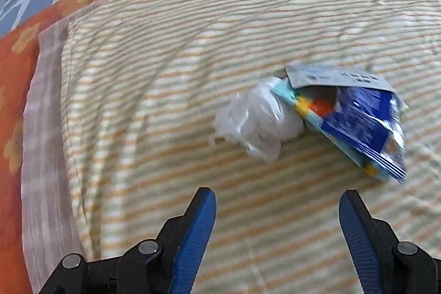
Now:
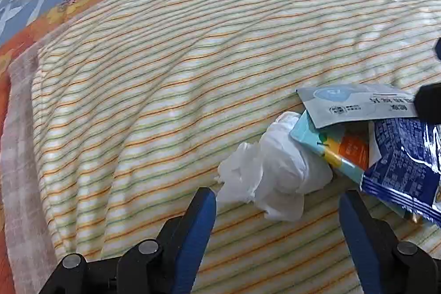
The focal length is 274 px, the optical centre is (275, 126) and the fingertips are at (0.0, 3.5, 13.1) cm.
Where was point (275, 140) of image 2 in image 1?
[259, 92]
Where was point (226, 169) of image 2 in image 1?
[220, 113]
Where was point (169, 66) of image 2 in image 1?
[184, 42]
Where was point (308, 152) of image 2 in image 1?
[283, 102]
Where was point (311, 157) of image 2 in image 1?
[285, 106]
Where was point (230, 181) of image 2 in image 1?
[223, 122]
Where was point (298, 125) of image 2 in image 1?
[279, 85]
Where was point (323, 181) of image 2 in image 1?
[295, 129]
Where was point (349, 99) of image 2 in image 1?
[324, 72]
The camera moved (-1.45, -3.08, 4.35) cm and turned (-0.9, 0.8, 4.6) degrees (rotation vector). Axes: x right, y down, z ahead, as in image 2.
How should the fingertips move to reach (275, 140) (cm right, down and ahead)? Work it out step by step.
In image 1: (259, 92)
Lens distortion: small
Corrected for the turn = (259, 92) rotated by (0.9, -0.8, -4.6) degrees = (252, 89)
Parallax in y = 89 − 140 = -51 px
Pixels from centre = 89 − 126 = -37 px
Depth = (focal length × move down − pixels from centre × move ahead) / parallax = (274 × (-3.08) − (-37) × 4.35) / (-51) = (-843.92 − (-160.95)) / (-51) = -682.97 / (-51) = 13.4 cm
Right of the camera = (x − centre x) × depth / focal length = (275 − 275) × 13.4 / 274 = 0.0 cm
Down from the camera = (y − centre y) × depth / focal length = (140 − 126) × 13.4 / 274 = 0.7 cm
Offset = (right, down, depth) − fingertips = (0.0, 0.7, 13.4) − (0.0, 3.5, 13.1) = (0.0, -2.8, 0.3) cm
Between the fingers? no
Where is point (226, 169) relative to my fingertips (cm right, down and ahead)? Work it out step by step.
In image 1: (220, 113)
Lens distortion: small
Corrected for the turn = (220, 113) rotated by (0.9, -0.8, -4.6) degrees = (215, 113)
Parallax in y = 113 − 169 = -56 px
Pixels from centre = 113 − 126 = -13 px
Depth = (focal length × move down − pixels from centre × move ahead) / parallax = (274 × (-3.08) − (-13) × 4.35) / (-56) = (-843.92 − (-56.55)) / (-56) = -787.37 / (-56) = 14.1 cm
Right of the camera = (x − centre x) × depth / focal length = (226 − 275) × 14.1 / 274 = -2.5 cm
Down from the camera = (y − centre y) × depth / focal length = (169 − 126) × 14.1 / 274 = 2.2 cm
Offset = (right, down, depth) − fingertips = (-2.5, 2.2, 14.1) − (0.0, 3.5, 13.1) = (-2.5, -1.3, 1.0) cm
Between the fingers? maybe
